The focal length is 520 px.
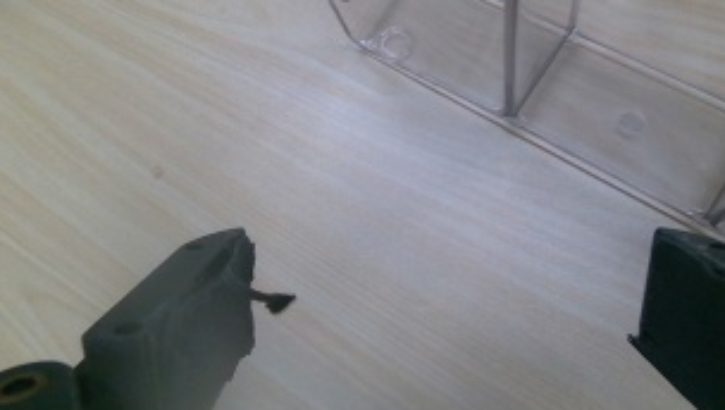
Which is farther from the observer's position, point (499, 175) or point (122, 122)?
point (122, 122)

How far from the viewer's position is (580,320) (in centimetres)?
17.8

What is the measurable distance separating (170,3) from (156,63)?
0.033 meters

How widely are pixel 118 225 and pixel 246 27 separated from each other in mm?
110

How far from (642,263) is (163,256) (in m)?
0.195

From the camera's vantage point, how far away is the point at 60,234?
0.253 metres

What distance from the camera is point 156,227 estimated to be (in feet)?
0.782

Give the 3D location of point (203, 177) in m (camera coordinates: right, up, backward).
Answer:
(-0.070, 0.012, -0.238)

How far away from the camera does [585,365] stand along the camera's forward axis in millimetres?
173

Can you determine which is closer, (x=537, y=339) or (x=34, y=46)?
(x=537, y=339)

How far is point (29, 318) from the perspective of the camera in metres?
0.245

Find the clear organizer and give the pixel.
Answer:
[561,72]

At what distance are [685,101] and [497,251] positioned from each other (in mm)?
90

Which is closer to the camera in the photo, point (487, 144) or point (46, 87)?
point (487, 144)

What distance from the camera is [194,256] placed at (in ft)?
0.282

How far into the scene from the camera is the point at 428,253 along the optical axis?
0.655ft

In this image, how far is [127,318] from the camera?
0.068 m

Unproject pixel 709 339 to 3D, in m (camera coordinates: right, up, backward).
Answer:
(0.053, -0.020, -0.074)
